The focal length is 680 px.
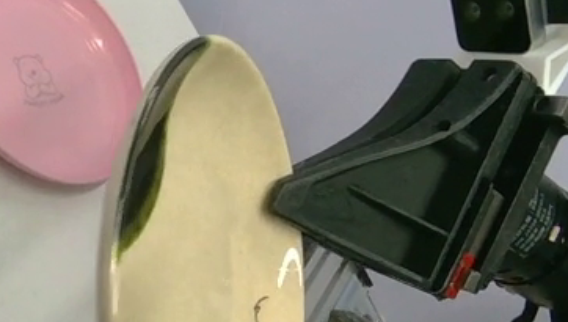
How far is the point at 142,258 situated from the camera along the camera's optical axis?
16.4 centimetres

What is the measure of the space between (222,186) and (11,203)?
30.4 cm

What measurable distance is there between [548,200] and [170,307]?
21.3 cm

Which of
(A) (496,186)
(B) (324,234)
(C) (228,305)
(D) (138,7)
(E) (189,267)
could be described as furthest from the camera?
(D) (138,7)

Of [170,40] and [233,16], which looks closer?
[170,40]

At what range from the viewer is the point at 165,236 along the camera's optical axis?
0.18 metres

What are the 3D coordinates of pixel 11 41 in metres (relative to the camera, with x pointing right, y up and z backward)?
(-0.215, 0.095, -0.524)

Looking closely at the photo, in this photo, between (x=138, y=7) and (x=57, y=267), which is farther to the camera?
(x=138, y=7)

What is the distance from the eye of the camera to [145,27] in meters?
0.69

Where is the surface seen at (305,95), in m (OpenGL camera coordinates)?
(0.020, 0.073, -0.799)

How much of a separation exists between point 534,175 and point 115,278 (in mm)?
211

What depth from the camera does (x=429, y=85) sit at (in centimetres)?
32.0

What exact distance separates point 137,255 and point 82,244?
1.234 feet

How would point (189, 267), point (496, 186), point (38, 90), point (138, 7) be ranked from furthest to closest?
point (138, 7)
point (38, 90)
point (496, 186)
point (189, 267)

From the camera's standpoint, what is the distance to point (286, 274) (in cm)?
26.3

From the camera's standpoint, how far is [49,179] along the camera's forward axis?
0.49 metres

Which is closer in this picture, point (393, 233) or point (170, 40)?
point (393, 233)

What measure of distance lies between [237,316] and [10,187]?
309mm

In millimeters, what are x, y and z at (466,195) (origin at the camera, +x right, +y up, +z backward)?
(73, -15, -294)

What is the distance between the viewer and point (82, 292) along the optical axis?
19.53 inches

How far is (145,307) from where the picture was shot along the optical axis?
16.3cm

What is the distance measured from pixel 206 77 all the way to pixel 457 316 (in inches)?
28.37

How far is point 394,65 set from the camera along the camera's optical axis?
75.5 centimetres
